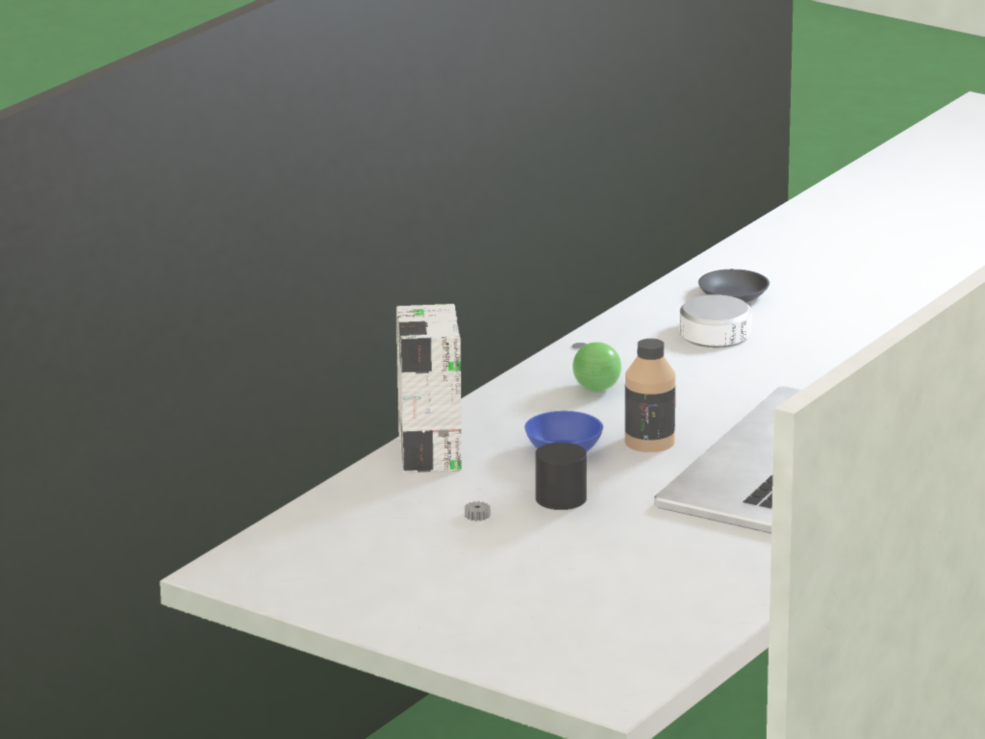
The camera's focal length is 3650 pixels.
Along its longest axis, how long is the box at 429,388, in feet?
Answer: 0.6 feet.
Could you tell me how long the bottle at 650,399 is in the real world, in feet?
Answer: 0.4 feet.
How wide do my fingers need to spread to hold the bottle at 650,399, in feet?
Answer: 0.2 feet.
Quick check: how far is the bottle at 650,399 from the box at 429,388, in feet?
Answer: 0.8 feet.
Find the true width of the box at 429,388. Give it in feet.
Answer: 0.2 feet.
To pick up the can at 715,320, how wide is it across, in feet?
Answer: 0.3 feet.
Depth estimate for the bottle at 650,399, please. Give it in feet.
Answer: 13.1 feet.
